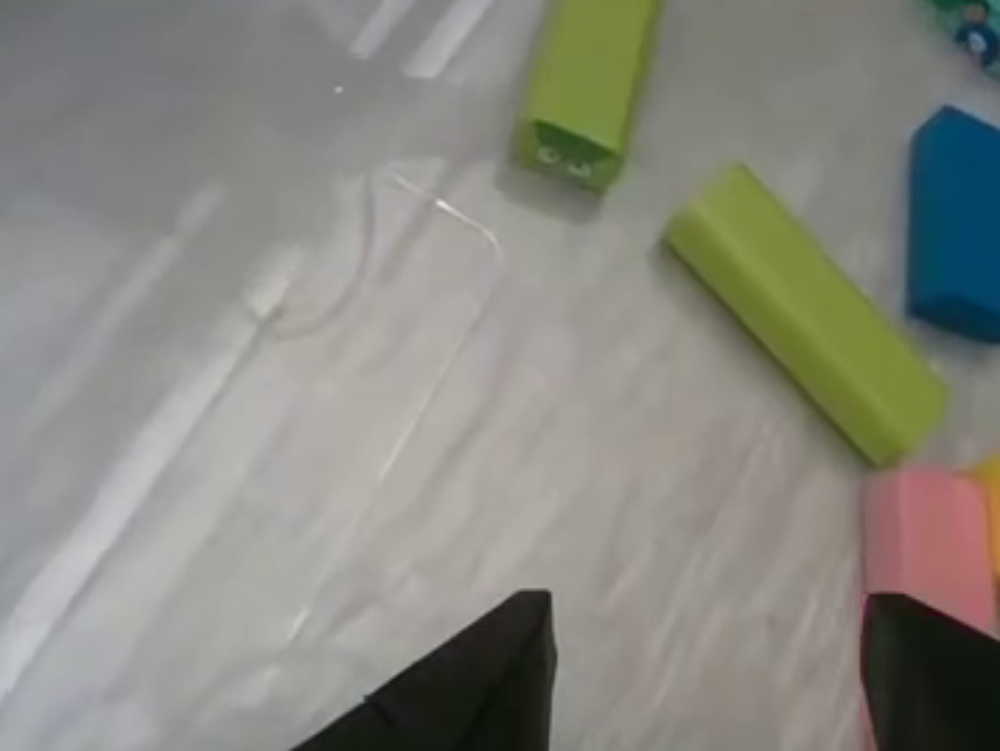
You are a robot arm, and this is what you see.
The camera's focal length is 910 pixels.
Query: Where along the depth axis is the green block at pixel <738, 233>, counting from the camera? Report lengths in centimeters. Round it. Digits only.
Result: 21
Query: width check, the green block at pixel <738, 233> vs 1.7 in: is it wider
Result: no
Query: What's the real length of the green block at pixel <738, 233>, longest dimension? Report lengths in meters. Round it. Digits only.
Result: 0.08
